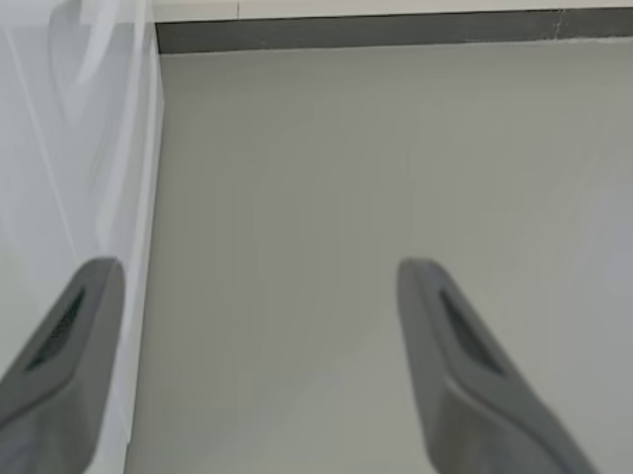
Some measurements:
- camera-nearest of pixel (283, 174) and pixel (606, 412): Pixel (606, 412).
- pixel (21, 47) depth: 0.29 m.
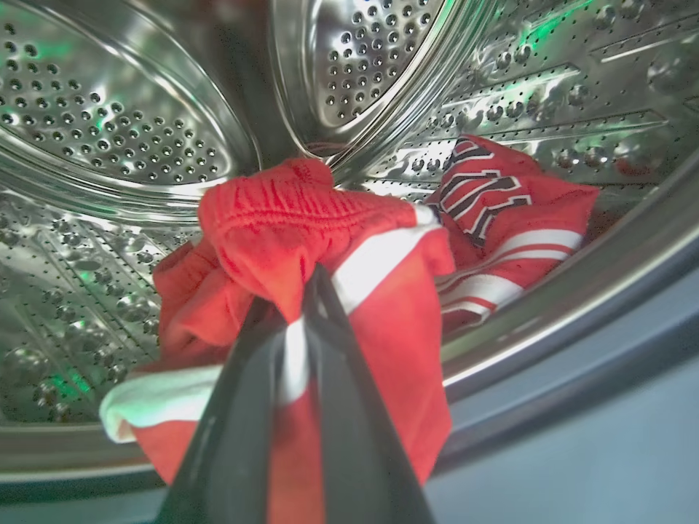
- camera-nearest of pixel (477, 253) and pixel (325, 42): Pixel (477, 253).
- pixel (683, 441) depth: 0.14 m.
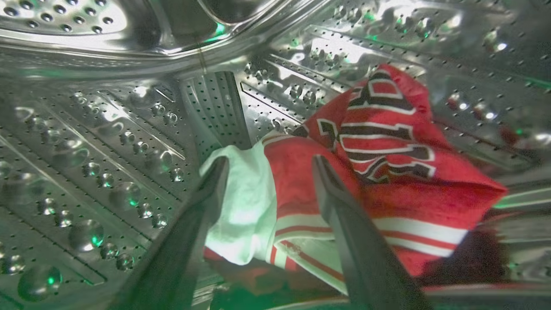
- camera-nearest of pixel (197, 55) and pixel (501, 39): Pixel (501, 39).
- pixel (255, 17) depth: 0.27 m.
